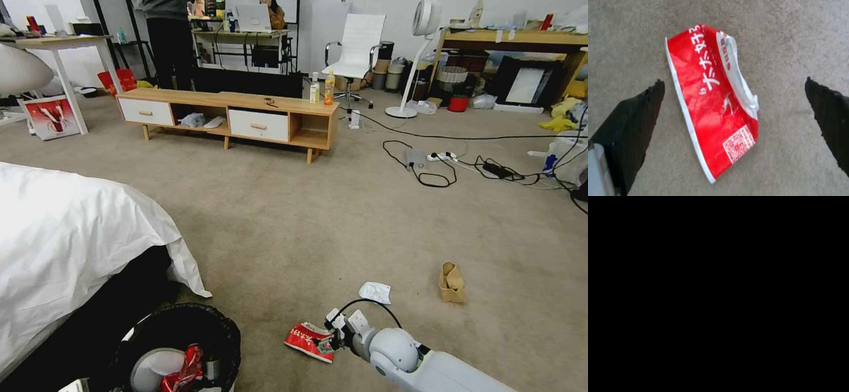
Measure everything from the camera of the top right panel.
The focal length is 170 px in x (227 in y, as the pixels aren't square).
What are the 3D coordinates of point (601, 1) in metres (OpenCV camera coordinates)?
(-0.174, -0.108, 0.256)

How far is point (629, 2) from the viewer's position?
26.1 centimetres

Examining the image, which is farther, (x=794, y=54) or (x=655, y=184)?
(x=794, y=54)

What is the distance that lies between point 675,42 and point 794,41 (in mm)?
192

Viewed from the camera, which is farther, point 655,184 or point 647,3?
point 647,3

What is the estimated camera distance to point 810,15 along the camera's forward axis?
301 mm

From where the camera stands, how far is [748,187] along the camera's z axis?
0.742 feet

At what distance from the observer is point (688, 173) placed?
0.222m

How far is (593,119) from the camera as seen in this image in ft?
0.724

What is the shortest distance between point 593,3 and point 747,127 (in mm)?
260

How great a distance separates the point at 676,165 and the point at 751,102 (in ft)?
0.360

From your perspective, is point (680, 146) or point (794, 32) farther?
point (794, 32)

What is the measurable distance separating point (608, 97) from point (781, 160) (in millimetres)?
238

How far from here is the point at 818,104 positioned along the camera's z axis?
108 mm

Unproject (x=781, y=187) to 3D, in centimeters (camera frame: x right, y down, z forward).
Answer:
(8.4, 8.8, 23.1)

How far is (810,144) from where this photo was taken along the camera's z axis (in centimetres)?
24.8

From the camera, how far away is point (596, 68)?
23.5 cm

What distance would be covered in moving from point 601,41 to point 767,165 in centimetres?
26.3

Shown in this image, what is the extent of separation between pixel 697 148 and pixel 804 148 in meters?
0.150

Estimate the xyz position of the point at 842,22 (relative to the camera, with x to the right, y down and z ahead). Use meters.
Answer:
(0.230, -0.104, 0.307)

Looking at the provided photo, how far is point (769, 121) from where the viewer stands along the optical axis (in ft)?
0.819
